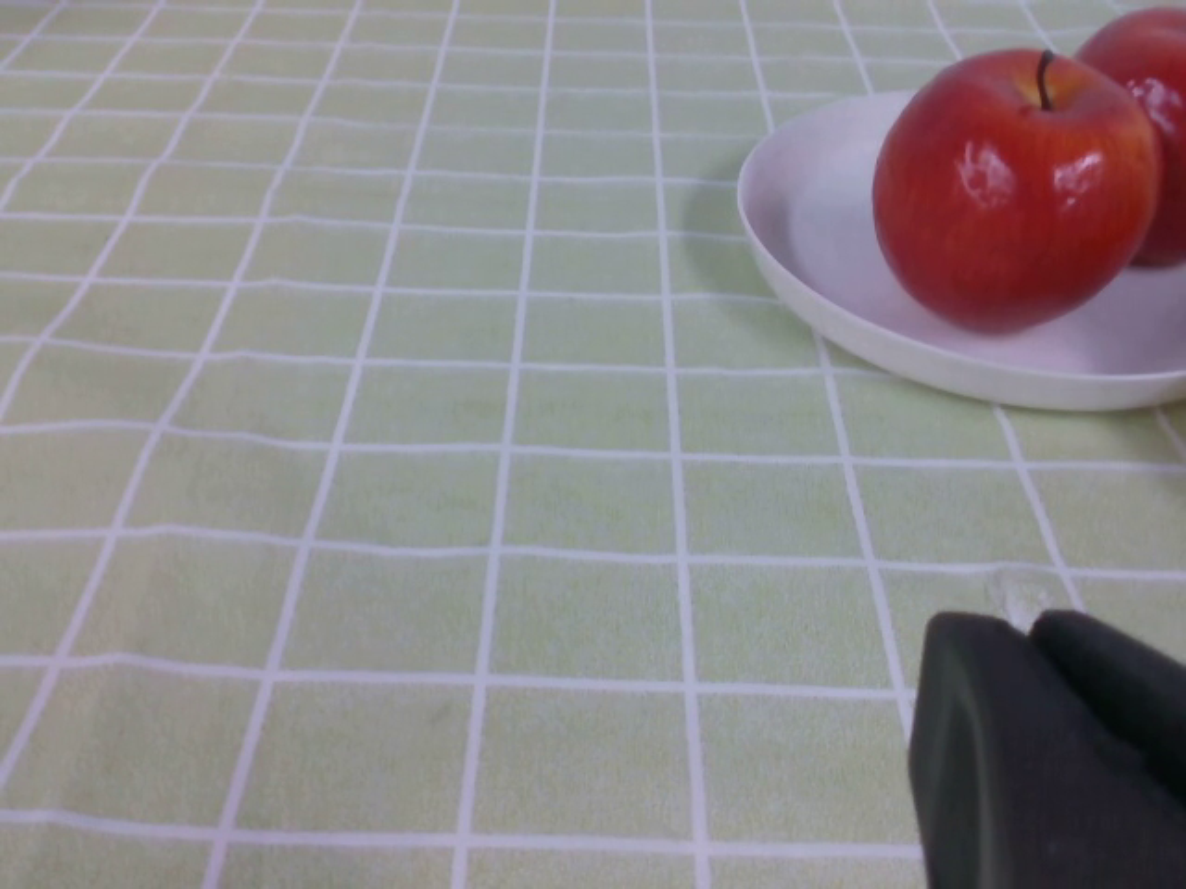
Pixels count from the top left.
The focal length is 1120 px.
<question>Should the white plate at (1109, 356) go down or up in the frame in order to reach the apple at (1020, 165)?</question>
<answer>up</answer>
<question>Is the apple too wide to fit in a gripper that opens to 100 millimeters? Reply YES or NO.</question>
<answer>NO</answer>
